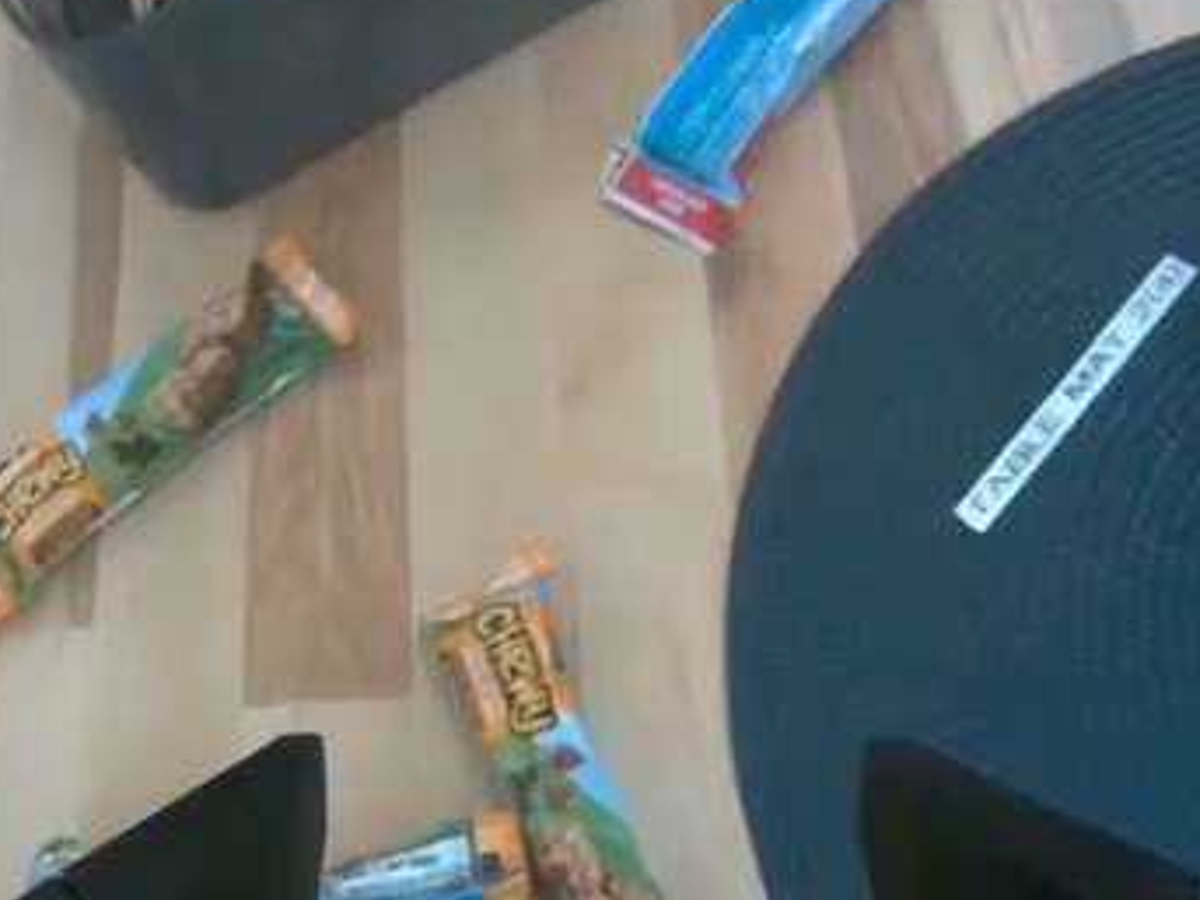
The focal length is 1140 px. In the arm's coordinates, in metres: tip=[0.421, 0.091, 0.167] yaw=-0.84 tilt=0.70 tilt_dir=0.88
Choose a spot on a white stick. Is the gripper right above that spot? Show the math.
White stick: pixel (1079, 393)
Spot straight below the gripper: (621, 894)
Gap right in the picture ≈ 0.126 m
Gap up in the picture ≈ 0.127 m
Picture right, in the arm's axes = (cos(yaw), sin(yaw)) = (cos(-0.84), sin(-0.84)) = (0.667, -0.745)
Picture up, in the arm's axes = (-sin(yaw), cos(yaw)) = (0.745, 0.667)
Move = gap right × picture right + gap up × picture up = 0.126 × (0.667, -0.745) + 0.127 × (0.745, 0.667) = (0.179, -0.009) m
Goal = tip + move = (0.421, 0.091) + (0.179, -0.009) = (0.600, 0.082) m
Distance to move = √(0.179² + (-0.009)²) = 0.179 m
Lined up (within 0.02 m)? 0.179 ≥ 0.02, so no
